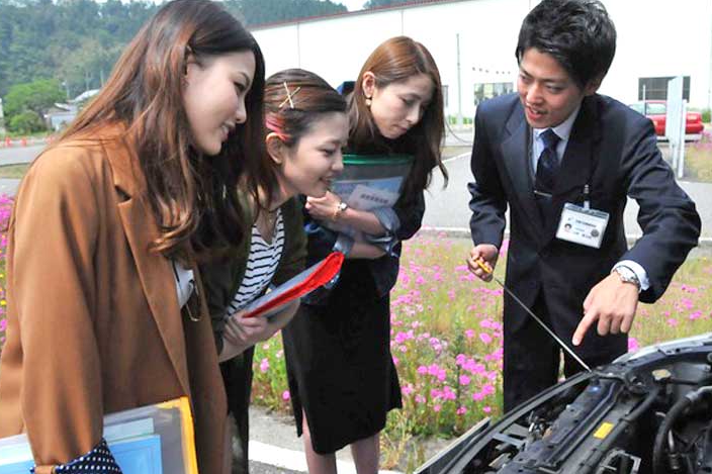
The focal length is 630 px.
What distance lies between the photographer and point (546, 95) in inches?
79.3

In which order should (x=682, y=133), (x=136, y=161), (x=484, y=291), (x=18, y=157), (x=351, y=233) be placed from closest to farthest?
(x=136, y=161)
(x=351, y=233)
(x=484, y=291)
(x=682, y=133)
(x=18, y=157)

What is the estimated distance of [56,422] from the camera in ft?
3.75

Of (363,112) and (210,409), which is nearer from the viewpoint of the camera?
(210,409)

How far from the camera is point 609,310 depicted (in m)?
1.75

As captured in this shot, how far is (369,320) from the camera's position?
232 centimetres

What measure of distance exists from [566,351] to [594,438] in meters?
0.74

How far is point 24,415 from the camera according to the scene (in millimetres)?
1147

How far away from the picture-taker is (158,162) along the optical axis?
4.22 feet

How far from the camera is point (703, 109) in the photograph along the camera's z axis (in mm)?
31074

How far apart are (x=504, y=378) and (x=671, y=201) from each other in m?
0.94

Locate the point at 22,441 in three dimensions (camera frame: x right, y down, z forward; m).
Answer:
(-0.64, 0.39, 1.22)

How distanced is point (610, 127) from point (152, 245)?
1.58 m

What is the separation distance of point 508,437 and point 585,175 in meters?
1.00

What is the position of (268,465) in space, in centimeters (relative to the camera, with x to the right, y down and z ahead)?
(-43, 113, 311)

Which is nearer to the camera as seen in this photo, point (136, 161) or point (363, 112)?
point (136, 161)

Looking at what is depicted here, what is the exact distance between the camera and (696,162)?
13063mm

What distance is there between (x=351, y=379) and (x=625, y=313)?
39.4 inches

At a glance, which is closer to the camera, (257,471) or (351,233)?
(351,233)

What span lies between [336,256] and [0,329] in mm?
4291

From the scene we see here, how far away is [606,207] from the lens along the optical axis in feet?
6.99

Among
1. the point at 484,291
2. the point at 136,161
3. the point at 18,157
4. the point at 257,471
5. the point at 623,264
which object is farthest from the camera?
the point at 18,157

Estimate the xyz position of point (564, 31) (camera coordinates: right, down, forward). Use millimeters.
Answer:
(657, -646, 1951)
